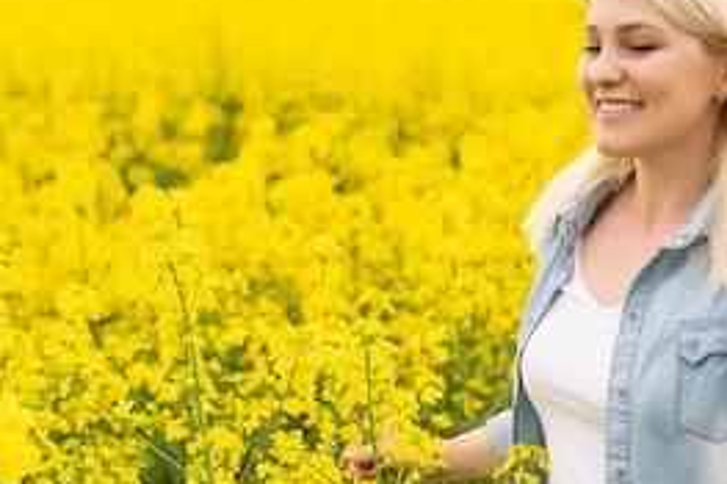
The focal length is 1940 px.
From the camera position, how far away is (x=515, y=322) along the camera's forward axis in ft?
17.9

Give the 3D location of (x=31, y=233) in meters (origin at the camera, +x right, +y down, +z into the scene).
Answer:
(-1.16, -0.03, 6.92)

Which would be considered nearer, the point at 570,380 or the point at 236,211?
the point at 570,380

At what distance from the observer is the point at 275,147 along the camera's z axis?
29.0 feet

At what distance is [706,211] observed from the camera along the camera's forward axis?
295cm

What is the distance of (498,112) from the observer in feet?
34.7

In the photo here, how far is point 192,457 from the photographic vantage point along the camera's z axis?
3.99 metres

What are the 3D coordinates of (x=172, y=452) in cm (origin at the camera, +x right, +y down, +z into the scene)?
(-49, 54, 500)

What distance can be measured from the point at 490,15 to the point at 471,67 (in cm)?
274

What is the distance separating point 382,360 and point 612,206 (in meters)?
0.55

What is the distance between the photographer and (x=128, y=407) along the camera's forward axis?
14.2 ft

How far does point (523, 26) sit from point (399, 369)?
8.07 m

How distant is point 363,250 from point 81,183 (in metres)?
1.12

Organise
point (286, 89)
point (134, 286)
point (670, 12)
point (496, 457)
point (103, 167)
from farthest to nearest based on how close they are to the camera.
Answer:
point (286, 89)
point (103, 167)
point (134, 286)
point (496, 457)
point (670, 12)

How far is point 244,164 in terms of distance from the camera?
7551mm

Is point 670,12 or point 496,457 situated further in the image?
point 496,457

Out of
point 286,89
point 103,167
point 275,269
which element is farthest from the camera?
point 286,89

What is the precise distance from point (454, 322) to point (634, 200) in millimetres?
1764

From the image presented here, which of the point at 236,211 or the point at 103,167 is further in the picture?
the point at 103,167

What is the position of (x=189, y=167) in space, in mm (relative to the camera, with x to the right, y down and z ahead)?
(-866, -373, 9746)

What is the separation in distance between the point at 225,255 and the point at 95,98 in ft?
14.9

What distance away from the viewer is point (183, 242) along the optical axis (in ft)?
12.9

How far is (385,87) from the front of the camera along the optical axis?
1111 centimetres
